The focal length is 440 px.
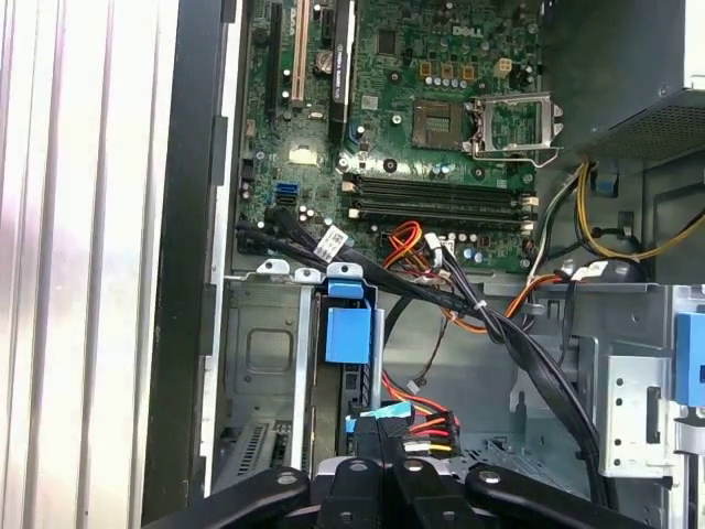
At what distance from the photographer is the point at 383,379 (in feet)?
0.926

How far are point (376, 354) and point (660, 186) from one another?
31.7 centimetres

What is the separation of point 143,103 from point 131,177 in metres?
0.064

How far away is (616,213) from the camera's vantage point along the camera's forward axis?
0.386 metres

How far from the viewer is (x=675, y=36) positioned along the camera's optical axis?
24.0 cm

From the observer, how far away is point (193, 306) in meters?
0.188

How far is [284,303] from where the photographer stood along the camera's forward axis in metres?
0.359

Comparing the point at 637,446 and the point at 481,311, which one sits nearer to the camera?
the point at 637,446

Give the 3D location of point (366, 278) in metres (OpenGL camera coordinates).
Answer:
(0.011, -0.006, -0.283)

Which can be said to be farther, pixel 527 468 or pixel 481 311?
pixel 527 468

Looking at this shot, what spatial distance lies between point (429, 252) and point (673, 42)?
7.16 inches

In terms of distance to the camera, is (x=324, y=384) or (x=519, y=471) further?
(x=519, y=471)

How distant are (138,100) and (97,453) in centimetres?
29.0

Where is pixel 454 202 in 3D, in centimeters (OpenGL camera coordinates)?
(8.4, 5.4, -35.3)

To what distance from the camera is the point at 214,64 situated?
193 mm

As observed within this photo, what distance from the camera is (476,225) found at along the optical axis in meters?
0.347

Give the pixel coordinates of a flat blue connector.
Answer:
(380, 414)

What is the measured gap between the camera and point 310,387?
0.212 meters
